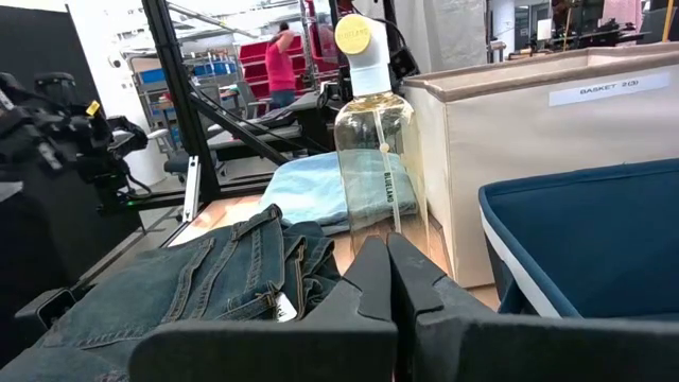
Query: How much reach is still needed along the approach axis to get level with the yellow cap at column 354, row 34?
1) 11.0 inches
2) 7.7 inches
Result: 2) 7.7 inches
Query: Which way should you move, and how far in each direction, so you point directly at the yellow cap at column 354, row 34?
1) left by 0.1 inches; down by 3.1 inches
2) left by 0.1 inches; up by 3.1 inches
Result: 2) left by 0.1 inches; up by 3.1 inches
